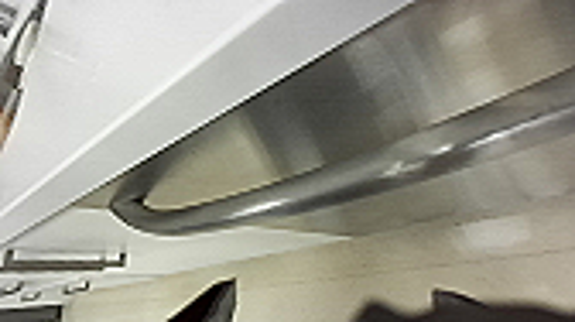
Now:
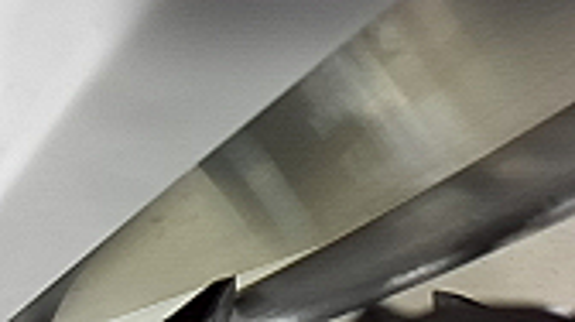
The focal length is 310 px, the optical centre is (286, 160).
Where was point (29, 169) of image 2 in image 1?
[243, 42]
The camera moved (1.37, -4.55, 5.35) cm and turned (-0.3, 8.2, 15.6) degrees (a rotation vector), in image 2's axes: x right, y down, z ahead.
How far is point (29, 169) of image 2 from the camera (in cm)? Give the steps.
Same point in image 1: (243, 42)
Lens distortion: small
Corrected for the turn = (243, 42) rotated by (0.3, -8.2, -15.6) degrees = (165, 58)
Disparity in x = 165 - 29 = 136 px
Pixels from centre = 165 - 286 = -121 px
Depth = (focal length * move right - pixels from centre * move ahead) / disparity = (310 * 1.37 - (-121) * 5.35) / 136 = (424.7 - (-647.35)) / 136 = 1072.05 / 136 = 7.9 cm
